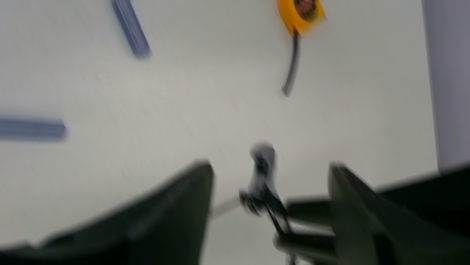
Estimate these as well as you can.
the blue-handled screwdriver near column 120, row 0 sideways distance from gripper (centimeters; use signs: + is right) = -13.8
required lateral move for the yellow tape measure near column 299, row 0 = right
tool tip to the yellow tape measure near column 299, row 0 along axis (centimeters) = 32.3
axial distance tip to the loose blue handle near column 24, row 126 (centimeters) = 9.2
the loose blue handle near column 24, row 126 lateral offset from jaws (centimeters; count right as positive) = -19.0
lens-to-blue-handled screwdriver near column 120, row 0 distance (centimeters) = 31.7
